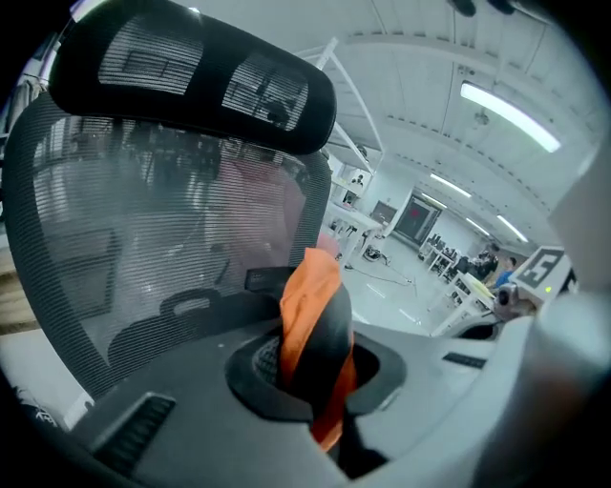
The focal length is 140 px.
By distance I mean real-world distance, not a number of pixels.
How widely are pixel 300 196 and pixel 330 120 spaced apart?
0.471ft

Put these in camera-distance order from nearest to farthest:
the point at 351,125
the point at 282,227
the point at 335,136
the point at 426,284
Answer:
the point at 282,227 < the point at 335,136 < the point at 351,125 < the point at 426,284

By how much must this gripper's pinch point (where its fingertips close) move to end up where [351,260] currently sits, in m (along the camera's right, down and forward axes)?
(0.722, 0.269, 2.223)

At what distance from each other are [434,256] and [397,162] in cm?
372.0

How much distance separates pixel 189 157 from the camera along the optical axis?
0.13 metres

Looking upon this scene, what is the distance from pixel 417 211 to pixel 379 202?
6.888 feet

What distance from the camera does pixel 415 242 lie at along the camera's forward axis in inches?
225.84

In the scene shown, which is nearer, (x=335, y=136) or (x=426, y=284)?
(x=335, y=136)

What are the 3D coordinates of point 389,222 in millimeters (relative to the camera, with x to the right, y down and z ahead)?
(3085, -722, 5051)

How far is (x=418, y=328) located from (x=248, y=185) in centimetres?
233.6

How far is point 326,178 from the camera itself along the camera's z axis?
0.29 m

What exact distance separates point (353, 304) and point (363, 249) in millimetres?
898

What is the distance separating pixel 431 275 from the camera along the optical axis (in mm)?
3609

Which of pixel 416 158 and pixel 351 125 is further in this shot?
pixel 416 158

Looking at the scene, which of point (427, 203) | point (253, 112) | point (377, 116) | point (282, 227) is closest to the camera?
point (253, 112)

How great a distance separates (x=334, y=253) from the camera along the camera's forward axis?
942 millimetres

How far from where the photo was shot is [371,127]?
1.39 metres

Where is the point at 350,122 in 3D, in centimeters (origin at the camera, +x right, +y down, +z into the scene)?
(55.2, -154.1, 150.8)

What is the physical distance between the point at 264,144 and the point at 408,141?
13.347ft

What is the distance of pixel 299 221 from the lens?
0.29m

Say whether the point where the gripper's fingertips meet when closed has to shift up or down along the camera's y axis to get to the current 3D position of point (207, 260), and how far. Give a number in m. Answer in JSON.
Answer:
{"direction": "up", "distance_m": 0.026}

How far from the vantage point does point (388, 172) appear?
15.094 feet

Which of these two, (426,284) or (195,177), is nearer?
(195,177)

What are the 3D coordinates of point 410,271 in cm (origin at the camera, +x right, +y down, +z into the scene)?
(260.4, 75.6, 316.0)

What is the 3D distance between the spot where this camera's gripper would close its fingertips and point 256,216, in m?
0.17

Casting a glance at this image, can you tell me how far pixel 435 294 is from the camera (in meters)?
2.54

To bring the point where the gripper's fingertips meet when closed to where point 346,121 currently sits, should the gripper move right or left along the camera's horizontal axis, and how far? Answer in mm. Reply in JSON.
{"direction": "right", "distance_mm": 492}
